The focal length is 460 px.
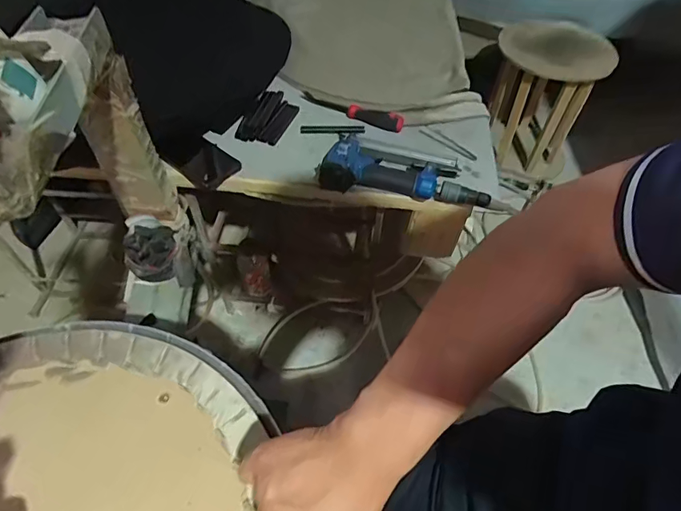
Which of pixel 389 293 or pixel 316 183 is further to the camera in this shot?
pixel 389 293

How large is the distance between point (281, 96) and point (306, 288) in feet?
1.523

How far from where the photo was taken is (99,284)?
1120 mm

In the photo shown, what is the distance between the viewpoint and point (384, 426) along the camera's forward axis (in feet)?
1.073

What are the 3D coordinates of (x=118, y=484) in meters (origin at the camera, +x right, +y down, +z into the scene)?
(-0.202, 0.208, 0.414)

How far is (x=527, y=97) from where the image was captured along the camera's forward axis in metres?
1.255

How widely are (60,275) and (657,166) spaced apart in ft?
4.463

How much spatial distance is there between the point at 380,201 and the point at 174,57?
877mm

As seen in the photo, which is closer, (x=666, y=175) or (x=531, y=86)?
(x=666, y=175)

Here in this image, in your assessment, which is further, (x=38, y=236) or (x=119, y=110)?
(x=38, y=236)

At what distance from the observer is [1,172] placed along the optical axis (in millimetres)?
318

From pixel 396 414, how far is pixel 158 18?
128.1cm

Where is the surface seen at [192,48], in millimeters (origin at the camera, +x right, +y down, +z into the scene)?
(-396, -555, 1222)

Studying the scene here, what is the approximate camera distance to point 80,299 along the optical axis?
114.3 cm

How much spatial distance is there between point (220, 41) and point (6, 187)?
0.977m

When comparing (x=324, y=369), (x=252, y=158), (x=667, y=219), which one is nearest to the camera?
(x=667, y=219)

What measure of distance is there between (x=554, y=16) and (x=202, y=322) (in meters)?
1.133

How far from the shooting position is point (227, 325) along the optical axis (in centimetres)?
112.4

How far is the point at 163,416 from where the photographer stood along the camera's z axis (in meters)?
0.446

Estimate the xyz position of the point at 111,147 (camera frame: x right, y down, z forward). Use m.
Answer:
(-0.293, -0.138, 0.584)

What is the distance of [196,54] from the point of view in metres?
1.222

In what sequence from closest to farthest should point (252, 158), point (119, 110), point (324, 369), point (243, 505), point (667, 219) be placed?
1. point (667, 219)
2. point (243, 505)
3. point (119, 110)
4. point (252, 158)
5. point (324, 369)

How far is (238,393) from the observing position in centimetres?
45.6
